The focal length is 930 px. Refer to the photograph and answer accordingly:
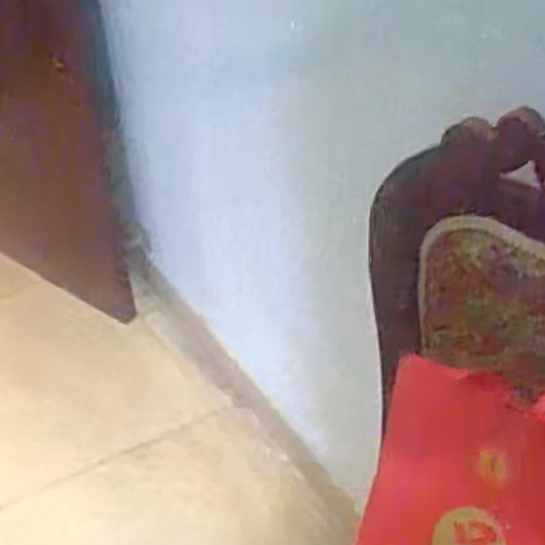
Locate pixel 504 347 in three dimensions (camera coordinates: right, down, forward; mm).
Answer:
(218, 70, 854)

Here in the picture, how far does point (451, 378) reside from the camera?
88.9cm

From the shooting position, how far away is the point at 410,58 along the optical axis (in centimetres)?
63.0

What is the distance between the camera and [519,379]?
2.774 feet

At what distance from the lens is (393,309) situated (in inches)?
37.07

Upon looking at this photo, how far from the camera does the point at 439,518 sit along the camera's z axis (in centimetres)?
90.2

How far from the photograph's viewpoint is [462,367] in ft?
2.891

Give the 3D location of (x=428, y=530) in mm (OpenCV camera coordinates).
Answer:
(157, 260, 912)

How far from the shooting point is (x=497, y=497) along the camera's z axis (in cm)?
87.4

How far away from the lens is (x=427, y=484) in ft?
2.992

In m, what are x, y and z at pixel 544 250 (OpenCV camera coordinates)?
(0.244, -0.020, 0.819)

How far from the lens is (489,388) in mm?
866
